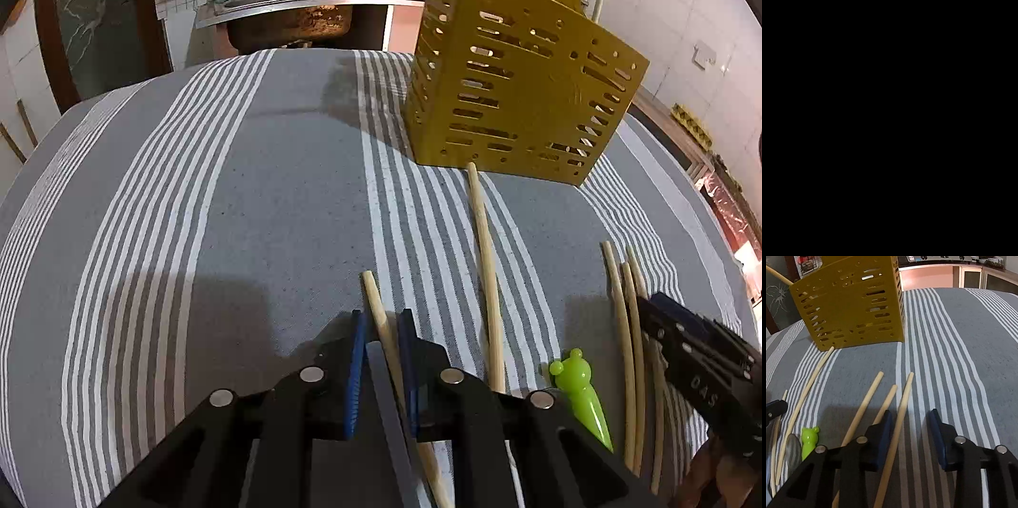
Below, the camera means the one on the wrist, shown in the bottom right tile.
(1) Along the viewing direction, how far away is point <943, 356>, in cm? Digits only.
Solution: 15.6
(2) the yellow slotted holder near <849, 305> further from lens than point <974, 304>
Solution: Nope.
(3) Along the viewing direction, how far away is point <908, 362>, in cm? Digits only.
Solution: 16.2
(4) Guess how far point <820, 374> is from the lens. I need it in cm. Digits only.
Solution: 18.4
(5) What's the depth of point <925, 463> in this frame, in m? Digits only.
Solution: 0.095
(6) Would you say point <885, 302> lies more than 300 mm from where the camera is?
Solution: Nope.
